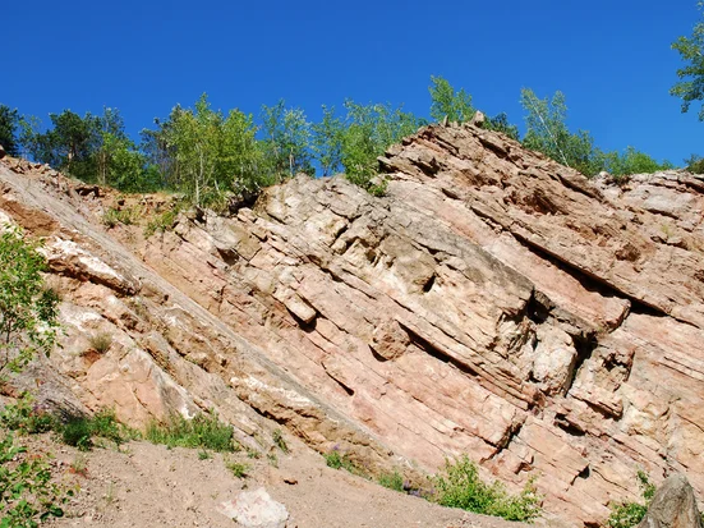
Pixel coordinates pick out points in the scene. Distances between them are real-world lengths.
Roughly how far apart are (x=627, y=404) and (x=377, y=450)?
386 inches

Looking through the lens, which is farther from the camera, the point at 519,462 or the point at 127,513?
the point at 519,462

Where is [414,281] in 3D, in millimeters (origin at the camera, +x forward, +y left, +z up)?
(20402, -2265, -645)

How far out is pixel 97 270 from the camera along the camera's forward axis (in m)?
16.5

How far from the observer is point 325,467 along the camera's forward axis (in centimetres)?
1493

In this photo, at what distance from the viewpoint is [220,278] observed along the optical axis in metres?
19.9

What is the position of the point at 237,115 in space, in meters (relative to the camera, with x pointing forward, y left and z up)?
(30.91, 6.25, 8.07)

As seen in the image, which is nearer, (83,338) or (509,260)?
(83,338)

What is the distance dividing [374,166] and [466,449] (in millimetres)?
13897

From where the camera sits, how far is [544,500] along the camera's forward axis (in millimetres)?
16888

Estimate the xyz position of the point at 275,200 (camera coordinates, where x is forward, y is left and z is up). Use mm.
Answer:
(22916, 3092, 2582)

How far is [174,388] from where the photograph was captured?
47.3ft

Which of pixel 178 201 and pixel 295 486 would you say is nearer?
pixel 295 486

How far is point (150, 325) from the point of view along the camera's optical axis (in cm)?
1637

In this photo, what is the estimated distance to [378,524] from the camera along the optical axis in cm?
1230

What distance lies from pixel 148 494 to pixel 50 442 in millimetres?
2174

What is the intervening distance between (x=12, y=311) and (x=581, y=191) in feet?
73.1

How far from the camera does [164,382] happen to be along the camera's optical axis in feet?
46.8

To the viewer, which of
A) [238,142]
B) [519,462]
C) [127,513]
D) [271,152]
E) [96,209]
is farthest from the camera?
[271,152]

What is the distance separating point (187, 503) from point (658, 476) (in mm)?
15242

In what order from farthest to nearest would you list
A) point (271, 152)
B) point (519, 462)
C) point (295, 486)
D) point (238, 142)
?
point (271, 152), point (238, 142), point (519, 462), point (295, 486)

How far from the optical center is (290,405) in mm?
16455

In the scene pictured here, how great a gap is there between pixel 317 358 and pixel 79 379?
7.41 m
